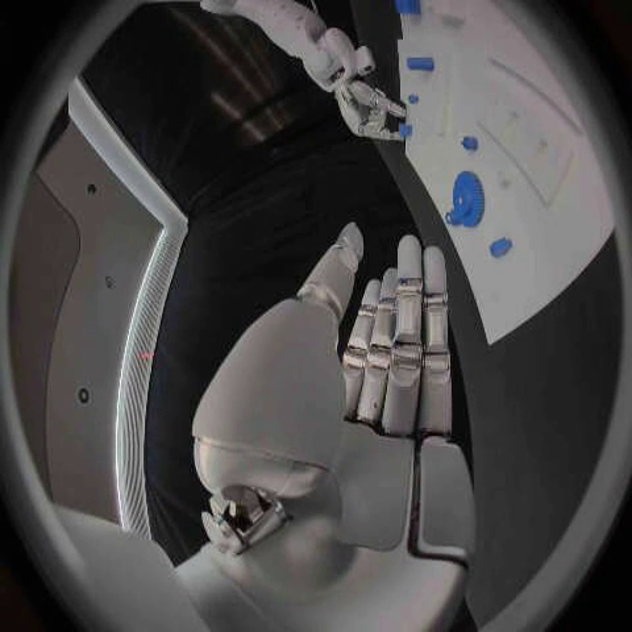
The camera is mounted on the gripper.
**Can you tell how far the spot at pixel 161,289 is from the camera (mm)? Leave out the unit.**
1166

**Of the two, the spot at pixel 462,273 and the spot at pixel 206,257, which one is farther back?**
spot at pixel 206,257

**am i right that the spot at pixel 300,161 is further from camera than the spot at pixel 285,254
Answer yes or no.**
yes

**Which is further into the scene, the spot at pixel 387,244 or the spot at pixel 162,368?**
spot at pixel 162,368

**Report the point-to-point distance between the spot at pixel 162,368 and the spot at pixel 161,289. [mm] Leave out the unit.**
586

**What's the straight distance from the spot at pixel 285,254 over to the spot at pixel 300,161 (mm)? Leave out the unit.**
691

